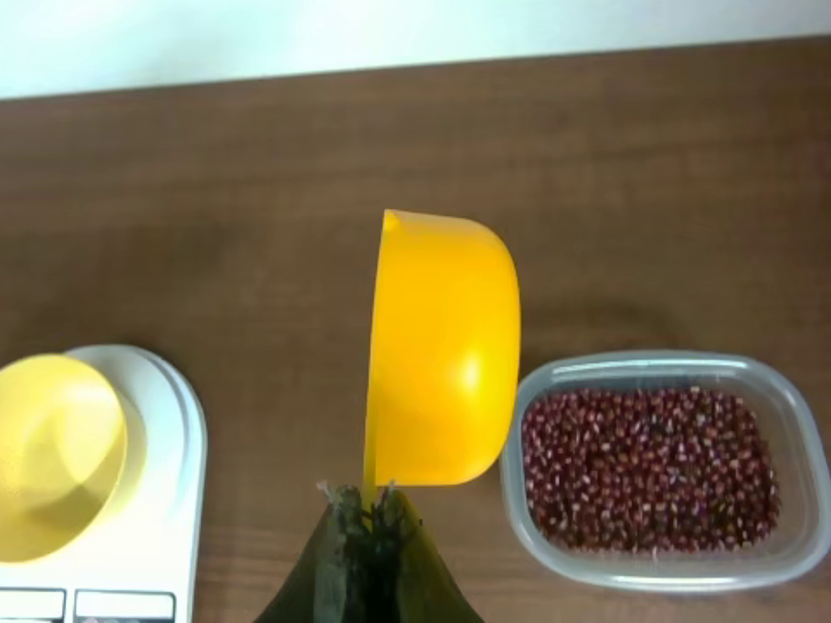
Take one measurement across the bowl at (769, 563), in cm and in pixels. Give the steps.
Real size ≈ 16.2 cm
Opposite edges: (502, 472), (828, 472)
Size in pixels = 828 − 502 = 326 px
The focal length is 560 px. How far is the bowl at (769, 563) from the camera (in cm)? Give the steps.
Distance = focal length × real size / size in pixels = 560 × 16.2 / 326 = 27.8 cm
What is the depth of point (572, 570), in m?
0.283
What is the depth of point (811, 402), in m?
0.362
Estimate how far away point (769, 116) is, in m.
0.441
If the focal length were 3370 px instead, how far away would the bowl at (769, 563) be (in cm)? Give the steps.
Distance = focal length × real size / size in pixels = 3370 × 16.2 / 326 = 167.5 cm
